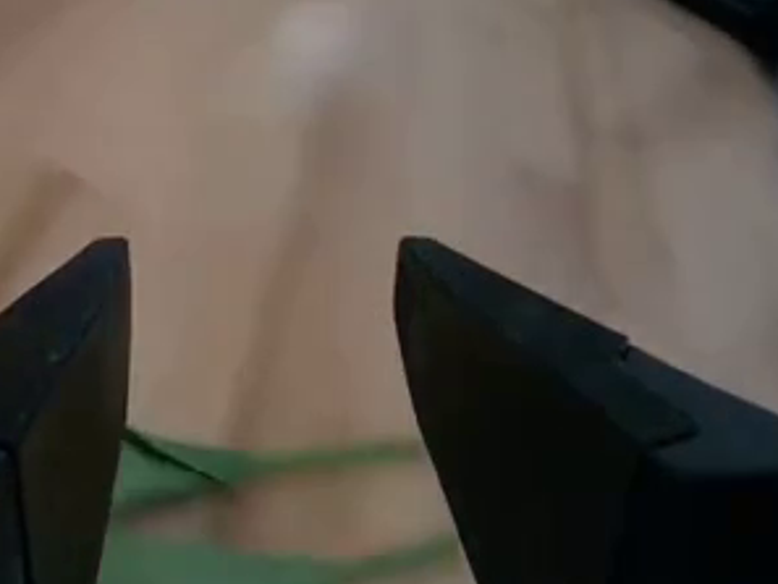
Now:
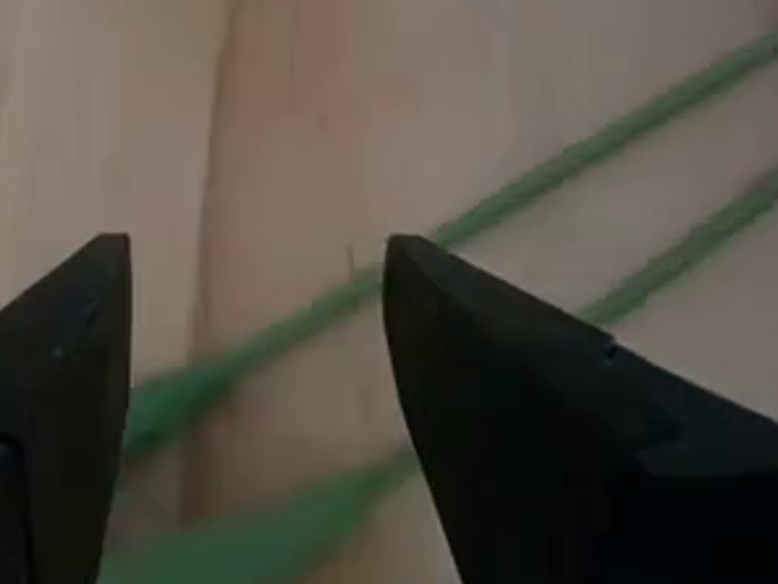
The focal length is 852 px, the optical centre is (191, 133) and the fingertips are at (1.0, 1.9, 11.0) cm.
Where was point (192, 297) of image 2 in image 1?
[237, 399]
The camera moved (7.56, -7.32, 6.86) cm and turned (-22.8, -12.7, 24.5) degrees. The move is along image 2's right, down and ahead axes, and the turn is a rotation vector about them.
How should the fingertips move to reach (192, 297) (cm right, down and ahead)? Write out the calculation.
In image 1: (237, 399)
Lens distortion: small
Corrected for the turn = (237, 399) rotated by (22.8, 12.7, -24.5) degrees = (460, -20)
Shift in y = -20 - 297 = -317 px
Pixels from centre = -20 - 133 = -153 px
Depth = (focal length · move down - pixels from centre · move ahead) / shift = (852 · (-7.32) - (-153) · 6.86) / (-317) = (-6236.64 - (-1049.58)) / (-317) = -5187.06 / (-317) = 16.4 cm
Right of the camera = (x - centre x) · depth / focal length = (192 - 191) · 16.4 / 852 = 0.0 cm
Down from the camera = (y - centre y) · depth / focal length = (297 - 133) · 16.4 / 852 = 3.2 cm
From the fingertips = (right, down, depth) - fingertips = (0.0, 3.2, 16.4) - (1.0, 1.9, 11.0) = (-1.0, 1.3, 5.4) cm
Between the fingers? no
